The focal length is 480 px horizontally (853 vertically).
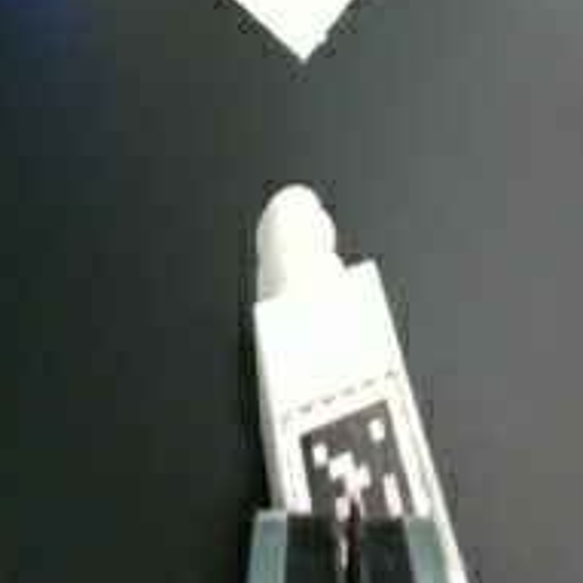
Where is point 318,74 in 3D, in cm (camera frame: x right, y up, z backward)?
(1.1, 4.9, -19.4)

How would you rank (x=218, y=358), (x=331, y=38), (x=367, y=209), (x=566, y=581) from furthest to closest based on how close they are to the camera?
(x=331, y=38)
(x=367, y=209)
(x=218, y=358)
(x=566, y=581)

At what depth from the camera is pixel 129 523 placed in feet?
0.41

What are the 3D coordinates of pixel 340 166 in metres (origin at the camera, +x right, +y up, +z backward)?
(0.018, 0.025, -0.173)

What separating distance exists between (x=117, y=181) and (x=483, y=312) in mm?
125

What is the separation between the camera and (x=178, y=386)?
0.14m

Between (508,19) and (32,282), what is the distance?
0.20m

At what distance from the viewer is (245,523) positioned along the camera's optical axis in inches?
4.83

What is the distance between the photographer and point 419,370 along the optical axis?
0.14m

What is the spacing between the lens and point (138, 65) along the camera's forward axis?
0.20 meters

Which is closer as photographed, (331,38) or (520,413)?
(520,413)

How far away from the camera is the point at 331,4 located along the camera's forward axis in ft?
0.70

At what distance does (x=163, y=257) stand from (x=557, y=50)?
167 millimetres

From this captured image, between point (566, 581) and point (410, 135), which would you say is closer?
point (566, 581)

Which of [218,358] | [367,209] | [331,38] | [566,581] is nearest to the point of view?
[566,581]

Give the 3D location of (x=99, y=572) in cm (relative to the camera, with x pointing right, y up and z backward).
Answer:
(-4.6, -3.8, -11.9)

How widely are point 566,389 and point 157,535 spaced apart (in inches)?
4.53

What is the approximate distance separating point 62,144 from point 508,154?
6.38 inches

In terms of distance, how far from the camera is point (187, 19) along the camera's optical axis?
0.689 feet

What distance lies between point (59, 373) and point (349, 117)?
0.11 metres

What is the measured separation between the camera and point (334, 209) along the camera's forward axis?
16.4 cm

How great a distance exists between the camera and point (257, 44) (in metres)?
0.20

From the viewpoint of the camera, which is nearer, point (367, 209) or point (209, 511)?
point (209, 511)
